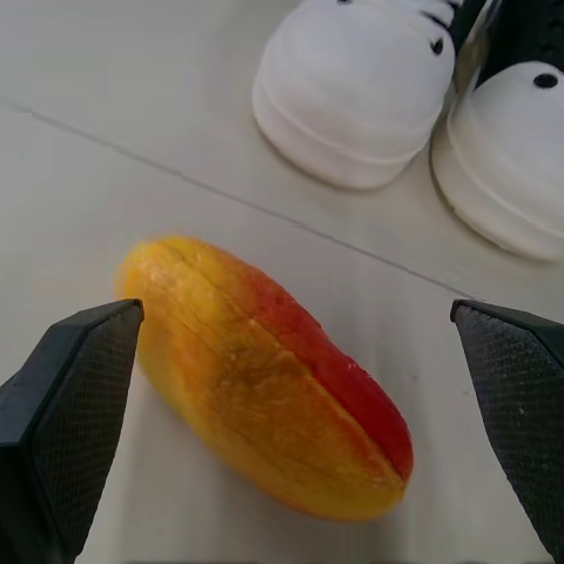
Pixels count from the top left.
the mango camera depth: 11 cm
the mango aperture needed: 4 cm
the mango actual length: 10 cm
